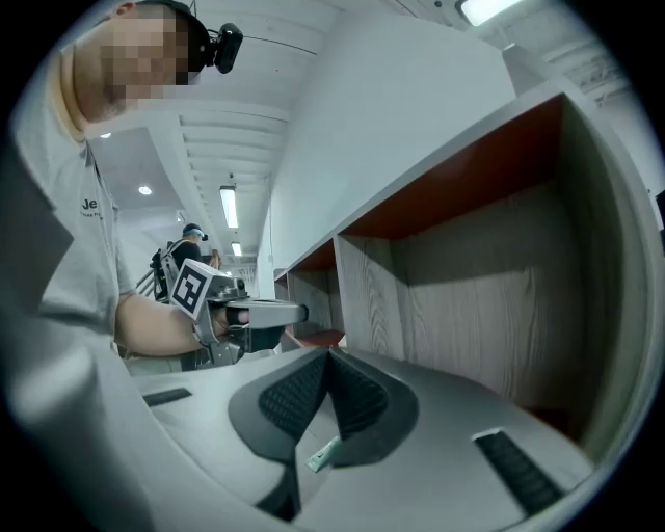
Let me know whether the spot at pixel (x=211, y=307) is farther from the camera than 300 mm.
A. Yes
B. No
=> B
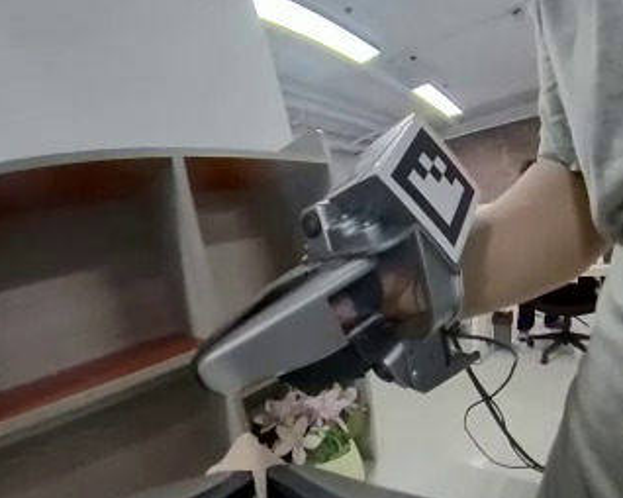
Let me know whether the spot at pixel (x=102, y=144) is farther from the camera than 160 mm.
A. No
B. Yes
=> B
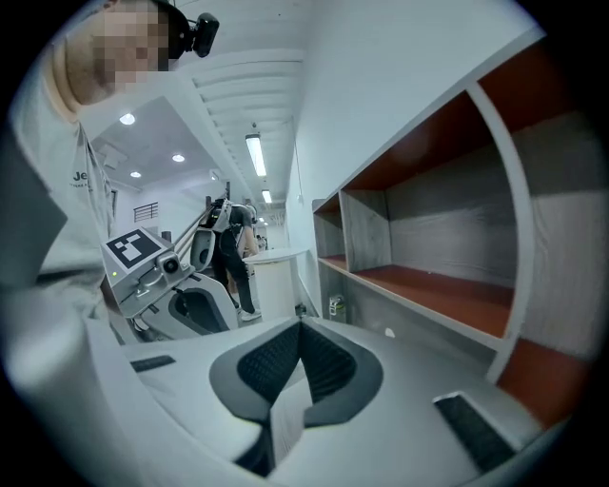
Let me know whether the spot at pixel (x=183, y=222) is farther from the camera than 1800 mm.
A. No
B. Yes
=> B
